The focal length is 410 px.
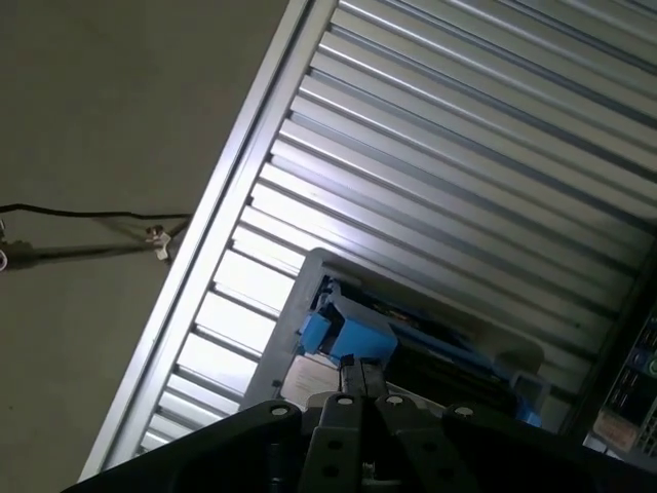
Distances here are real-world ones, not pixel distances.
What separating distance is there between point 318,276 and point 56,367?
1126mm

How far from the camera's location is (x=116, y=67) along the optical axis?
1.039 meters

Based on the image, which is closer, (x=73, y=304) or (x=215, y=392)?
(x=215, y=392)

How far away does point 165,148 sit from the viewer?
1039 mm

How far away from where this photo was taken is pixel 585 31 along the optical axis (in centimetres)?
32.9

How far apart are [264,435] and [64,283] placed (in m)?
1.235

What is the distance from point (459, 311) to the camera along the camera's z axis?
1.107ft

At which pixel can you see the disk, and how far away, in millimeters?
(350, 335), 186 millimeters

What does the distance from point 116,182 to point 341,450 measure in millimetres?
1135

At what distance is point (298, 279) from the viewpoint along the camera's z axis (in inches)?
13.22

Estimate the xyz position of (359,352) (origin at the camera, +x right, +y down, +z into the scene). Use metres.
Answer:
(0.015, 0.046, 0.187)

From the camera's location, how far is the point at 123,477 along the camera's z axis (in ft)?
0.243

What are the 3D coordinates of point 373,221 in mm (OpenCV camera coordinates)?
(38, -26, 340)

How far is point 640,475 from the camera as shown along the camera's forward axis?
73 mm

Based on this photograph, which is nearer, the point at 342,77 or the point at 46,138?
the point at 342,77

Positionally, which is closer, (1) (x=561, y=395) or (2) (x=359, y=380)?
(2) (x=359, y=380)

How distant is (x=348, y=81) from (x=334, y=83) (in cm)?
1.2

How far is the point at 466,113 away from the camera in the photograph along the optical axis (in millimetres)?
335
